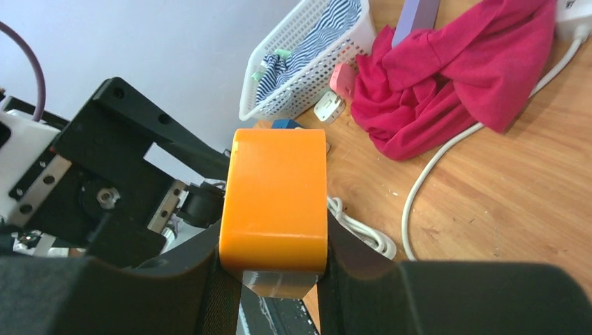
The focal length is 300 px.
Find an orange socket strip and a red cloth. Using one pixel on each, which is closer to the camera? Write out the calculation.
Orange socket strip: at (272, 248), depth ≈ 8.6 cm
Red cloth: at (455, 78), depth ≈ 34.8 cm
Depths: 8.6 < 34.8
Closer to the camera: orange socket strip
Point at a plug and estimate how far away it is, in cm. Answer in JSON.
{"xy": [568, 34], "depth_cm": 32.5}
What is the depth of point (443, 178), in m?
0.372
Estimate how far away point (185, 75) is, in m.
0.783
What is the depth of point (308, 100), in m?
0.635
